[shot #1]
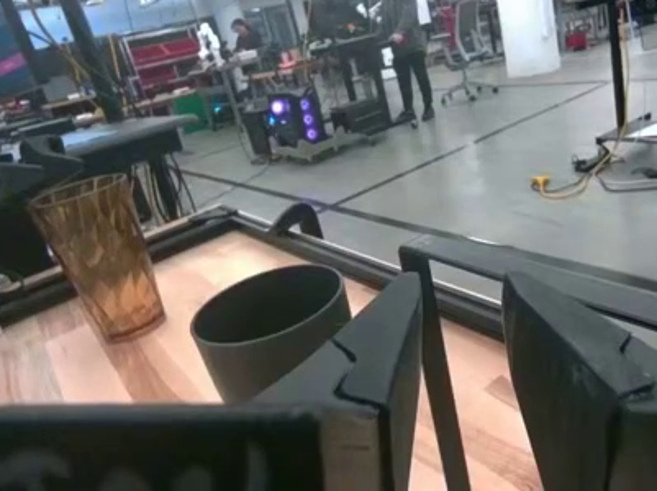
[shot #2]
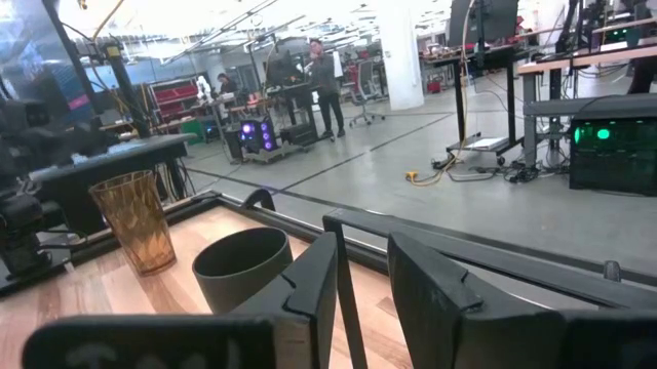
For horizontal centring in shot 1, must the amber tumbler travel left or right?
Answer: right
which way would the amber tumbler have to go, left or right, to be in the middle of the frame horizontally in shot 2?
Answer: right
